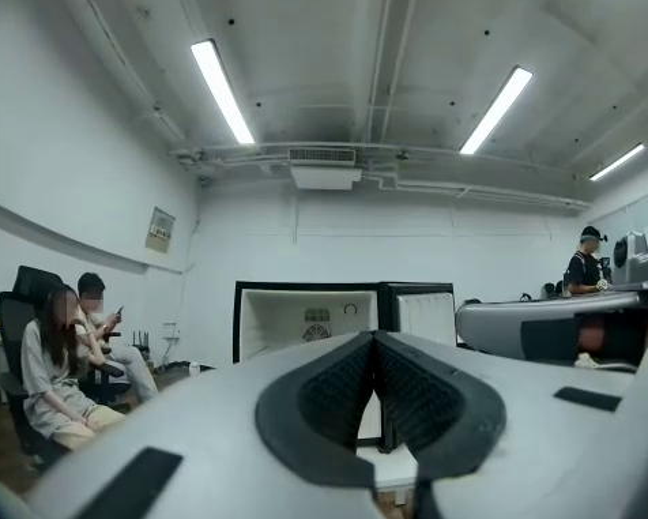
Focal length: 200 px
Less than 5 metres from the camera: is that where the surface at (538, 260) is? Yes
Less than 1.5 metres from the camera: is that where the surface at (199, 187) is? No
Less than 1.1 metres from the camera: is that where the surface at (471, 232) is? No
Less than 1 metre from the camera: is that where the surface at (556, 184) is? No
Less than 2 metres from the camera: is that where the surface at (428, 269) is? No
